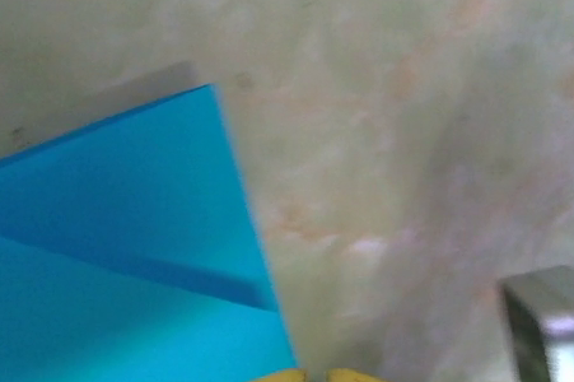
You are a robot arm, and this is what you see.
Which side would I find the blue paper seen at (94, 282) on relative to my fingers, left or right? Format: JSON
=> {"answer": "left"}
From the end effector's own viewpoint, up or down to point at the blue paper seen at (94, 282)? Format: JSON
=> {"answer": "up"}
In this picture, how far from the camera is the blue paper seen at (94, 282) in metres? Roughly is fine. Format: JSON
=> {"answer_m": 0.10}
